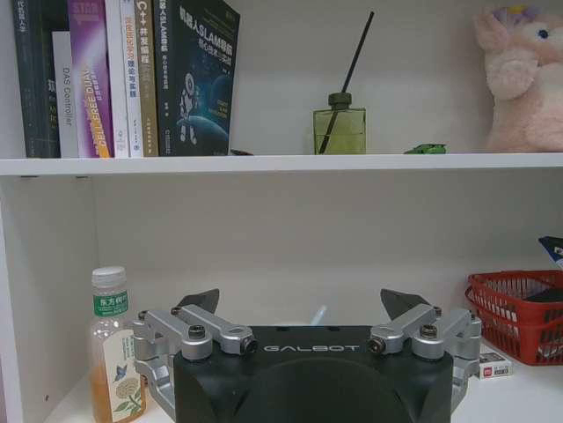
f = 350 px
the basket located at (x=518, y=312) distance to camera (centimeters) = 56.5
distance from camera to the bottle located at (x=113, y=348) (centimeters) = 43.6
est. distance the basket located at (x=518, y=312) to the bottle located at (x=113, y=348) (centimeters) = 61.5
range the spot at (x=205, y=167) to the spot at (x=202, y=226) (centimeters) = 26.5
dist the spot at (x=443, y=215) to the spot at (x=460, y=139) (centimeters) = 15.4
nearest pick (the spot at (x=443, y=215), the spot at (x=205, y=167)) = spot at (x=205, y=167)
